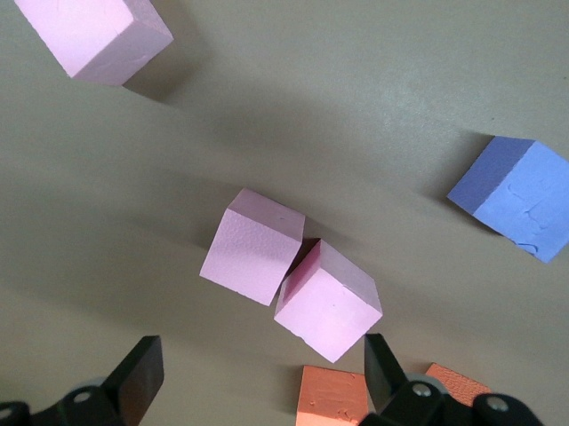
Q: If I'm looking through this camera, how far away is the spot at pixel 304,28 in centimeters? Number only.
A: 26.1
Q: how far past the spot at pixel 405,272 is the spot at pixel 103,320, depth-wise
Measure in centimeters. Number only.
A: 5.9
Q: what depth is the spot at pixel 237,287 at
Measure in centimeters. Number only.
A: 26.0
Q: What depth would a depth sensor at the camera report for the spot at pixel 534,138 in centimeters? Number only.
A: 26.1
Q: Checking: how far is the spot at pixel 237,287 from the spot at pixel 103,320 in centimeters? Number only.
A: 19.9
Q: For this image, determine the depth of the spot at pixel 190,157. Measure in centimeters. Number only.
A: 30.1
